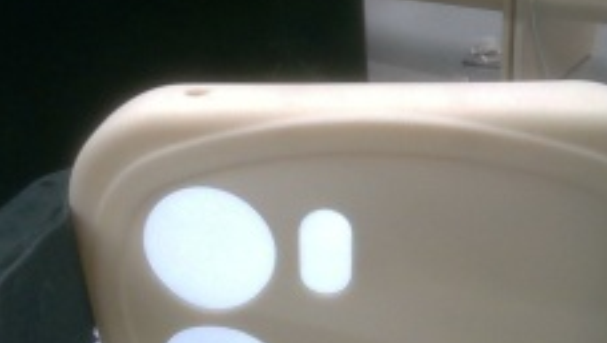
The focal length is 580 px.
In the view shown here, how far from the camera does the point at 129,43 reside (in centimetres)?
112.6

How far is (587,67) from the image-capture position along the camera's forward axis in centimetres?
201.8

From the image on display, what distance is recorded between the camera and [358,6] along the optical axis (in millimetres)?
1430

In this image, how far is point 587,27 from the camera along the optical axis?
2035 millimetres

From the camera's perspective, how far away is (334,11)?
1474 millimetres

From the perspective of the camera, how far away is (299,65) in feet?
5.353

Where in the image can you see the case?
[403, 232]

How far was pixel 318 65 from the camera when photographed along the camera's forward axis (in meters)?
1.596

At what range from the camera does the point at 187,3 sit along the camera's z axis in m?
1.253

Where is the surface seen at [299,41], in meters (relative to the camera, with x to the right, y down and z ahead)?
(-0.011, -0.360, 1.585)
